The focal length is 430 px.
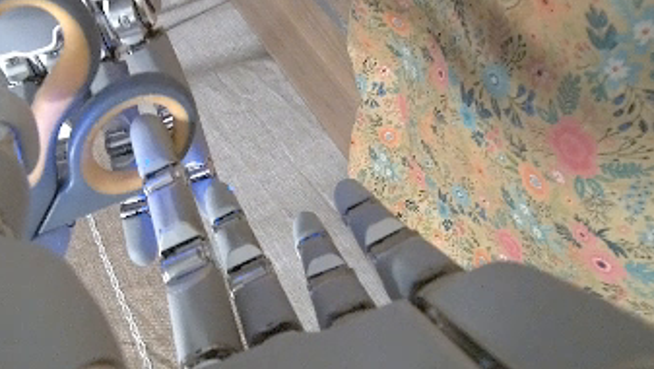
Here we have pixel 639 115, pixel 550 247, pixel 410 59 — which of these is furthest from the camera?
pixel 410 59

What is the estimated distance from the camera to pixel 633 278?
0.732 feet

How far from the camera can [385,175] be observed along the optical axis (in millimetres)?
428

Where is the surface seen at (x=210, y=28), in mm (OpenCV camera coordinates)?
(-245, -294, 881)

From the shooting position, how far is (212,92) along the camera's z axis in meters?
0.80

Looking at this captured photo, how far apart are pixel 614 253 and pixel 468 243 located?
0.14m

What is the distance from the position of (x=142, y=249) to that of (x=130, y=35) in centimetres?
9.3

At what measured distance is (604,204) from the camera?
0.21 meters

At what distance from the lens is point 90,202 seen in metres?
0.17

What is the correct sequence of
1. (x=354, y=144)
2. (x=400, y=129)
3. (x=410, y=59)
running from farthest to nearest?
1. (x=354, y=144)
2. (x=400, y=129)
3. (x=410, y=59)

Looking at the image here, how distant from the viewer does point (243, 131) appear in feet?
2.46

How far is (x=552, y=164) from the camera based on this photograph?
0.731ft

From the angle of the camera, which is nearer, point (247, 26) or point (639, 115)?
point (639, 115)

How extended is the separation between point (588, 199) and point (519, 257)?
0.354 ft

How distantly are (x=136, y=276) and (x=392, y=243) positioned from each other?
609 mm

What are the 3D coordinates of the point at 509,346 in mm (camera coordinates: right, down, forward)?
(24, 21, 67)

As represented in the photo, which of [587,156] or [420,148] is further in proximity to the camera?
[420,148]

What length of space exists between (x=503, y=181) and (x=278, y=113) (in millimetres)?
533

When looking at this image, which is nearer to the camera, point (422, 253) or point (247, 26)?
point (422, 253)

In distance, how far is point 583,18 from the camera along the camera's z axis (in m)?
0.17

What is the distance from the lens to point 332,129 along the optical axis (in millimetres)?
685

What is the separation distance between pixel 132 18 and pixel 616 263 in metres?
0.24

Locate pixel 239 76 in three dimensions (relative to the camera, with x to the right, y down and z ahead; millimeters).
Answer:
(-169, -185, 810)
